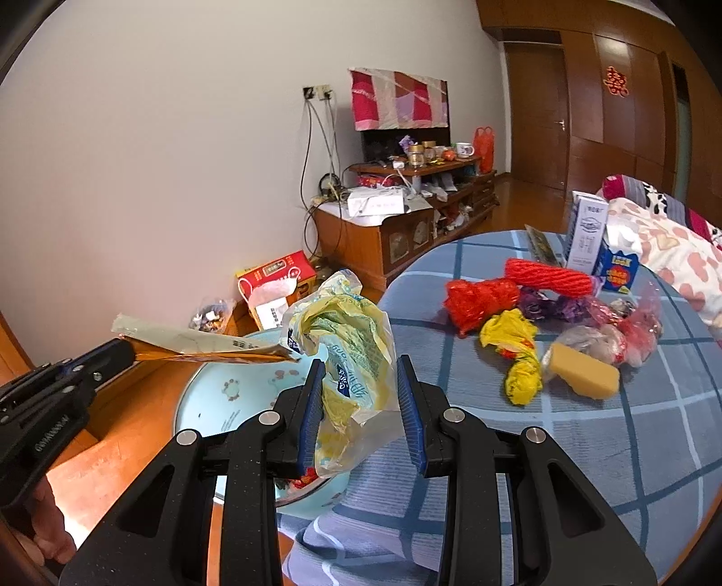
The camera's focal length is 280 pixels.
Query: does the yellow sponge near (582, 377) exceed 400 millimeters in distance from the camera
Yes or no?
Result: No.
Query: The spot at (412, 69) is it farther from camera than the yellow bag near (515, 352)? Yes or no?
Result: Yes.
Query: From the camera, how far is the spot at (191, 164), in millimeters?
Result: About 954 millimeters.
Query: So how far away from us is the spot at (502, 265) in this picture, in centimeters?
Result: About 38.6 centimeters.
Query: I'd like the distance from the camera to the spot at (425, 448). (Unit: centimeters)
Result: About 6.7 centimeters.
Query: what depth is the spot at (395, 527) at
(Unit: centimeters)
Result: About 14.4 centimeters.
